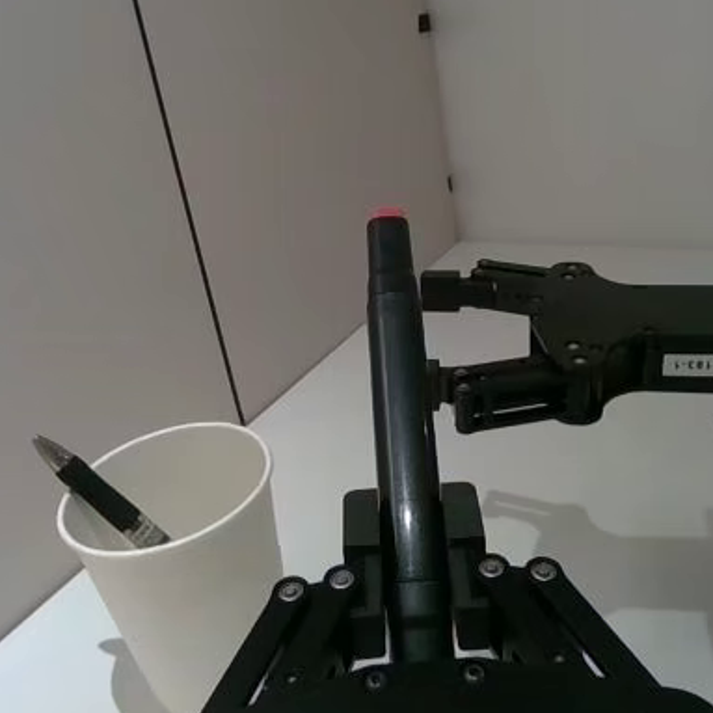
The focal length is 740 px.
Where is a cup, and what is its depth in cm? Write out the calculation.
Location: (185, 565)
Endpoints: (108, 612), (275, 513)
Apparent span = sqrt((275 - 108)^2 + (612 - 513)^2) = 194 px
Real span ≈ 7.5 cm
Distance = focal length * real span / apparent span = 740 * 7.5 / 194 = 28.6 cm
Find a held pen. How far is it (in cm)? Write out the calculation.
Location: (395, 388)
Endpoints: (375, 440), (432, 435)
Apparent span = sqrt((432 - 375)^2 + (440 - 435)^2) = 57 px
Real span ≈ 1.3 cm
Distance = focal length * real span / apparent span = 740 * 1.3 / 57 = 16.9 cm
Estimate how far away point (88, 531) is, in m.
0.305
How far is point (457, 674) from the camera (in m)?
0.115
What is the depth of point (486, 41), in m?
0.745
